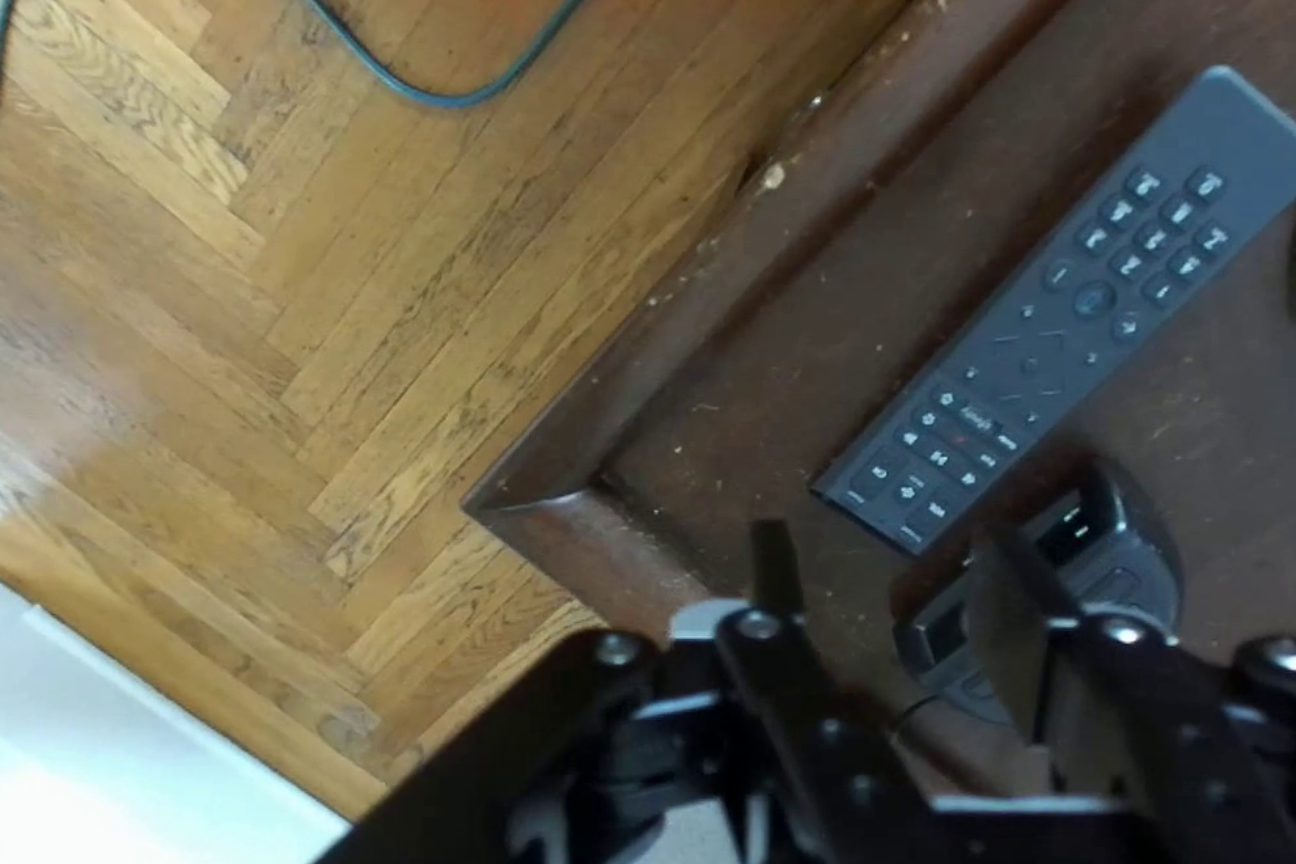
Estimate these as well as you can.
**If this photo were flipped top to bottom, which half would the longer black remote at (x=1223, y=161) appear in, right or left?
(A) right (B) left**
A

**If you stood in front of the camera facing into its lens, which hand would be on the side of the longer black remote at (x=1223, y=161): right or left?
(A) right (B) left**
B

